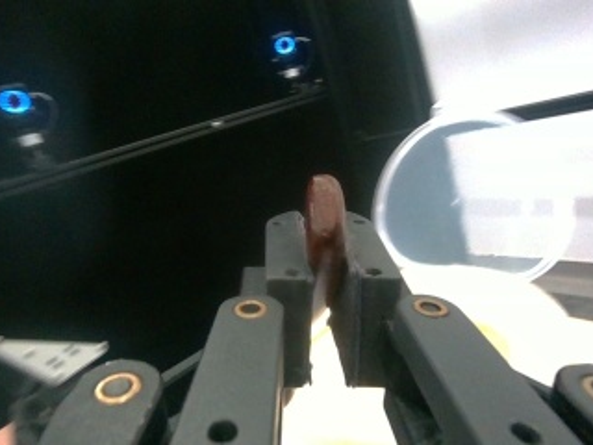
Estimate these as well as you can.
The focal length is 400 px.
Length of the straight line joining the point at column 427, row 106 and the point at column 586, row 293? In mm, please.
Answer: About 992 millimeters apart.
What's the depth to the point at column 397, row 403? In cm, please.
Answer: Its depth is about 7.4 centimeters.
